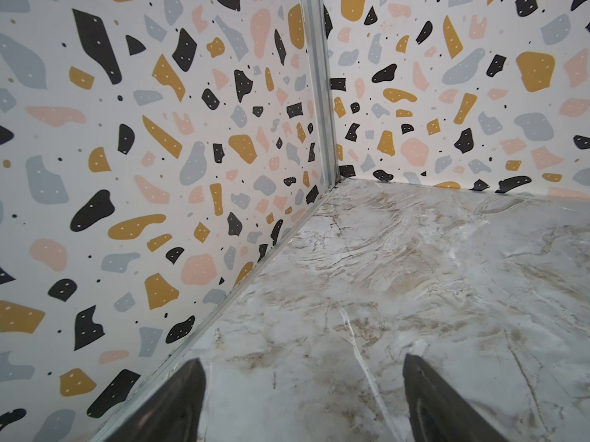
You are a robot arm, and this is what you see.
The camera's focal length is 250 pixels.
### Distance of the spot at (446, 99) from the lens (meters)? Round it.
0.46 meters

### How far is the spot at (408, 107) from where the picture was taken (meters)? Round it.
0.50 meters

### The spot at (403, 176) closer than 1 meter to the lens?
yes

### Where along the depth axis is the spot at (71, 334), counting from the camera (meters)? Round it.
0.28 meters

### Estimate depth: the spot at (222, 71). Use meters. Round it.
0.39 meters

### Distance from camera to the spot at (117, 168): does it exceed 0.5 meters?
no

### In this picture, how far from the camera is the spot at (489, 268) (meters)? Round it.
0.32 meters

